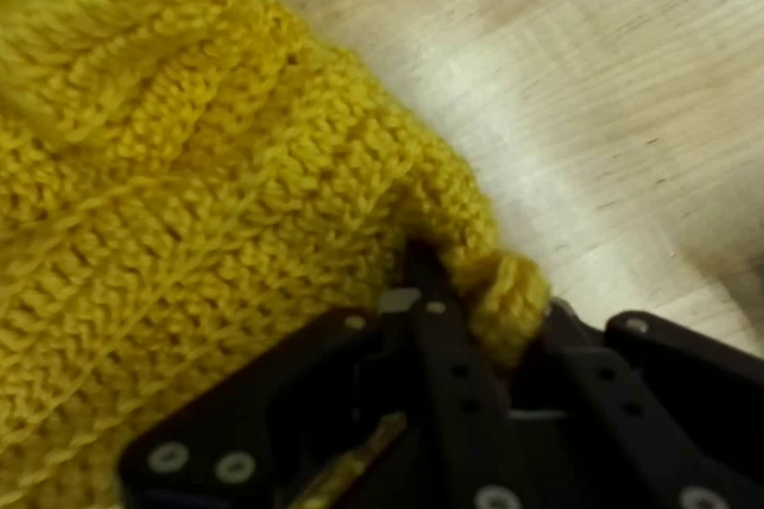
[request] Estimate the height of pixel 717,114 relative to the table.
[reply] 0.00 metres
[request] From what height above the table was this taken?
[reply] 0.19 metres
